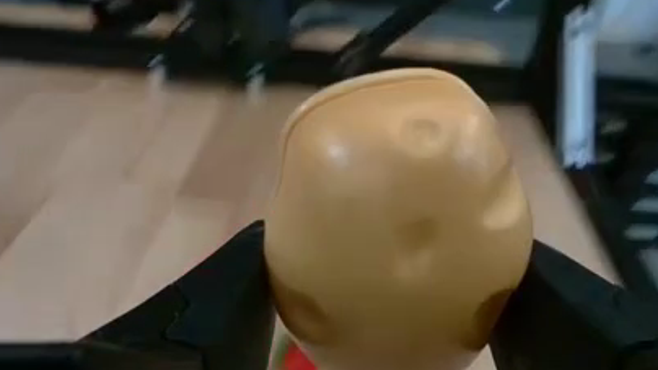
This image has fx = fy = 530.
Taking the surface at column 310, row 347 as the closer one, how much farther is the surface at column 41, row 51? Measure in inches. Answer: 19.5
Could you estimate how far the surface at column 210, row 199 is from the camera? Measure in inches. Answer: 16.4
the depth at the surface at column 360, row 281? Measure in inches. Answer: 3.1
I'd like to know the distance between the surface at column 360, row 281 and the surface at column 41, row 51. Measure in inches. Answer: 24.6
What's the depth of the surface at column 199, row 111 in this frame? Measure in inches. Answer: 20.6
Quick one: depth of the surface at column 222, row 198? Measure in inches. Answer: 16.5
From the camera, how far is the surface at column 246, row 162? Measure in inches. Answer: 18.1
